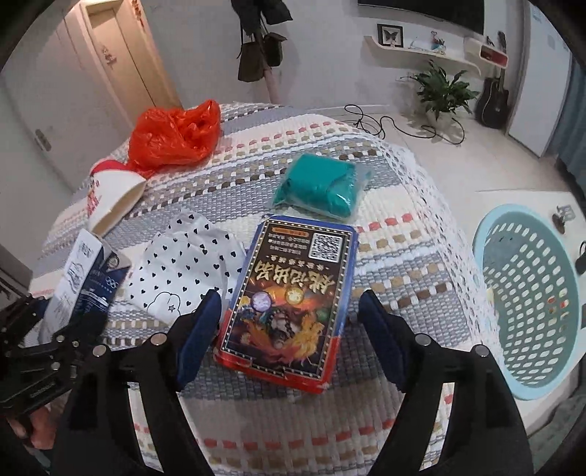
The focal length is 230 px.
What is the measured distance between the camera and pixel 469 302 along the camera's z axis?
10.4cm

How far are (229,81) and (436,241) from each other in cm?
164.1

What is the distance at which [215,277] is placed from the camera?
12.6 cm

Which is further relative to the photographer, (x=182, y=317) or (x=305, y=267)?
(x=305, y=267)

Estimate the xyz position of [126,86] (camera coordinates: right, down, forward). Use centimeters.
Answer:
(-189.5, -172.6, 159.9)

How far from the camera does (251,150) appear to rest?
200 mm

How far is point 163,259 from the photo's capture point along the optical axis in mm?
134

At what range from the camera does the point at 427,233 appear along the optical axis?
13.3 cm

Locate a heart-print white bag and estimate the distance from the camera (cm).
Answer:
(186, 267), 13.1 cm

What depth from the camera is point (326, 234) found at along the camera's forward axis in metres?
0.122

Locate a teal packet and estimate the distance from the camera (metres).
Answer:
(322, 186), 0.134 metres

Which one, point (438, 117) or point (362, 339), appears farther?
point (438, 117)

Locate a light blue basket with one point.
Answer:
[531,300]

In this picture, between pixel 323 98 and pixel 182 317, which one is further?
pixel 323 98

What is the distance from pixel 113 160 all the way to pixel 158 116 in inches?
3.07

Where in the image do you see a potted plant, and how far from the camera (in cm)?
[443, 91], 97.7 cm

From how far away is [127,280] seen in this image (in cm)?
14.6

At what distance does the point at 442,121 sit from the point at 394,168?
5.442 feet

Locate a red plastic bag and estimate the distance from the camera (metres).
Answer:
[176,136], 0.176 metres

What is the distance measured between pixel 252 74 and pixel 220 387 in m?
1.312

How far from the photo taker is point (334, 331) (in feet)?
0.319

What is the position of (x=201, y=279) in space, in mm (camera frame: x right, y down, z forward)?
(-55, 25, 129)
